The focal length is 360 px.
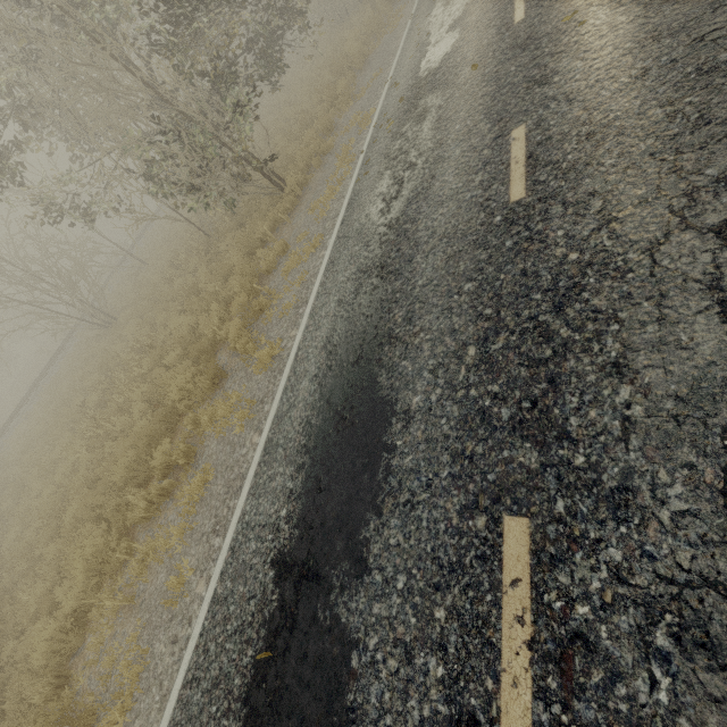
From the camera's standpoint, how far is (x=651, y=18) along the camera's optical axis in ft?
14.3

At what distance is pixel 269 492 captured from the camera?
4527mm

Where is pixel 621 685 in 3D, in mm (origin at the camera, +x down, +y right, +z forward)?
(1667, 1338, 1882)

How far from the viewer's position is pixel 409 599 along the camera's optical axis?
2.76 m

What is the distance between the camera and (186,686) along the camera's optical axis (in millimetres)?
3844

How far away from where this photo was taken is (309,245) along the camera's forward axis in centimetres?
823

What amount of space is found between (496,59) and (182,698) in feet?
33.1

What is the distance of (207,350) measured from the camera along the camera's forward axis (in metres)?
8.43

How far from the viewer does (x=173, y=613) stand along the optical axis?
15.9 ft

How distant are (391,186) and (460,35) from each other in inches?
184

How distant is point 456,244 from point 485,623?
12.6 ft

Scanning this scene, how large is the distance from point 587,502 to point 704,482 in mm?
611

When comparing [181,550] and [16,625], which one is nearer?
[181,550]

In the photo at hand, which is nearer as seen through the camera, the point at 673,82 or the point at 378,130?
the point at 673,82

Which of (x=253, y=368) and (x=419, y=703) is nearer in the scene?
(x=419, y=703)

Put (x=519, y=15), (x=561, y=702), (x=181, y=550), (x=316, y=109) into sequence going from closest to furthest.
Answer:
1. (x=561, y=702)
2. (x=181, y=550)
3. (x=519, y=15)
4. (x=316, y=109)

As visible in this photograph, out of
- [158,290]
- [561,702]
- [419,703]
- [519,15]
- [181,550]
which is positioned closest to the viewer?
[561,702]

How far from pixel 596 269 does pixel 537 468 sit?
1.82 metres

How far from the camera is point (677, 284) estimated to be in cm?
269

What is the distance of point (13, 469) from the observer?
16531mm

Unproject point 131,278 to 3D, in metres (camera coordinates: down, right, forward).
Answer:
(-5.45, -14.97, 23.42)

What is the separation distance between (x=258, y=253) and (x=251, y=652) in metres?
8.18

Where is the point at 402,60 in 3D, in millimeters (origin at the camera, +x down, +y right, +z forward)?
(-8523, 1103, 10234)
